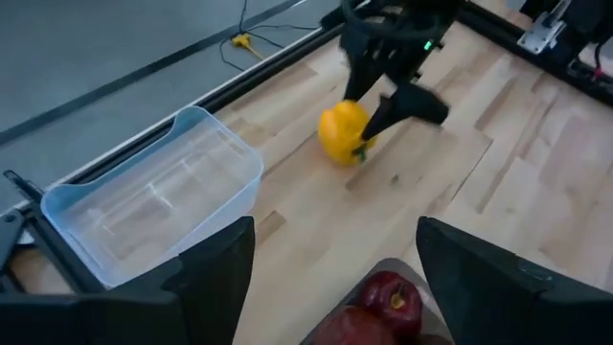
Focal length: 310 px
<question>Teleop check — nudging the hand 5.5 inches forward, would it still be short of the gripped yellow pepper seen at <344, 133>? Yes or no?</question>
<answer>Yes</answer>
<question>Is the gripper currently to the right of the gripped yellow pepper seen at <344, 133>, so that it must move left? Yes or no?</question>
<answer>No</answer>
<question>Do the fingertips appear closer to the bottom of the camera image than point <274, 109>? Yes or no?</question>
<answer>Yes</answer>
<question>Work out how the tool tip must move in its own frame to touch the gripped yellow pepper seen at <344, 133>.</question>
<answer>1.4 inches right; 1.3 inches down; 12.4 inches forward</answer>
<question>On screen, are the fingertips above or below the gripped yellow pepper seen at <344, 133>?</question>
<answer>Below</answer>
